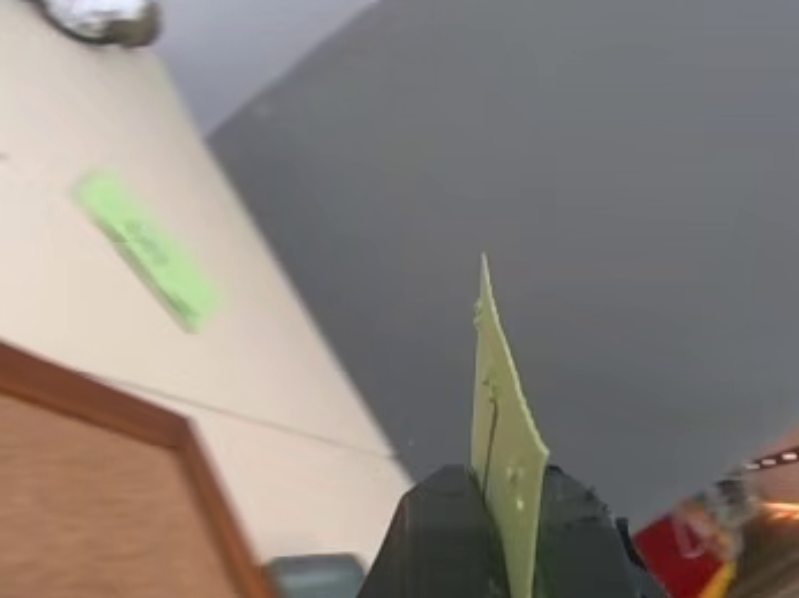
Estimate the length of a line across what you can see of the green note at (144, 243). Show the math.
Actual span ≈ 8.7 cm
Edges: (85, 177), (208, 315)
Span in the image = √((208 − 85)² + (315 − 177)²) = 185 px
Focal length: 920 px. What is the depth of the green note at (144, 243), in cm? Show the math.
Distance = focal length × actual span ÷ span in the image = 920 × 8.7 ÷ 185 = 43.3 cm
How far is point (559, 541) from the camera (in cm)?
7.4
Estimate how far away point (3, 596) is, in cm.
18.7
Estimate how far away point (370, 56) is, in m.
0.818
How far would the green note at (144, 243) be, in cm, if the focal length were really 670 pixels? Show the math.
Distance = focal length × actual span ÷ span in the image = 670 × 8.7 ÷ 185 = 31.5 cm
